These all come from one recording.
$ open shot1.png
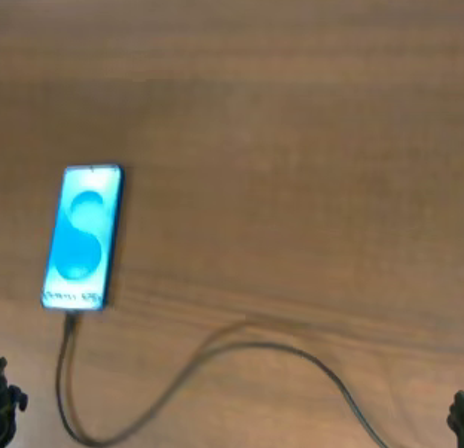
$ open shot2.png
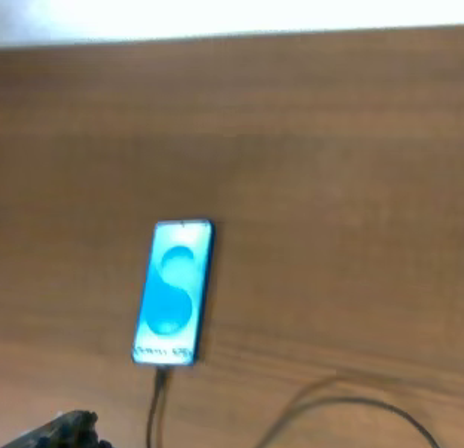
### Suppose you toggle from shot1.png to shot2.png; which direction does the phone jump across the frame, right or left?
right

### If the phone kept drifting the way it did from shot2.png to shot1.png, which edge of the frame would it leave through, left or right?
left

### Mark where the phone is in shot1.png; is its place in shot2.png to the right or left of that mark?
right

